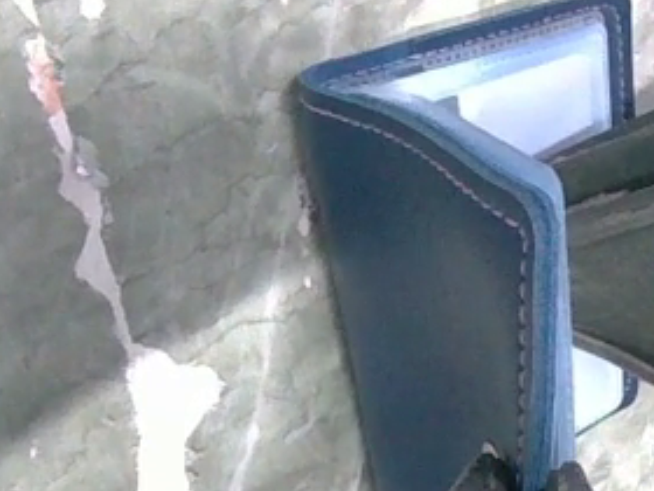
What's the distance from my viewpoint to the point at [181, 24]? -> Roughly 16.5 cm.
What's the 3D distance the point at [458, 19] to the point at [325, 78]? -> Roughly 3.3 cm.
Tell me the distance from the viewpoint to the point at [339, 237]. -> Roughly 17.9 cm.
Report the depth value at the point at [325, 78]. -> Roughly 17.8 cm.
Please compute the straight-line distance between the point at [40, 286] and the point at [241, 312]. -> Roughly 3.4 cm.
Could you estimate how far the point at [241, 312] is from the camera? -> Roughly 18.3 cm.
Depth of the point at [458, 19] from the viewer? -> Roughly 19.4 cm.
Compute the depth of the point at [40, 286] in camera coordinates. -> Roughly 16.2 cm.
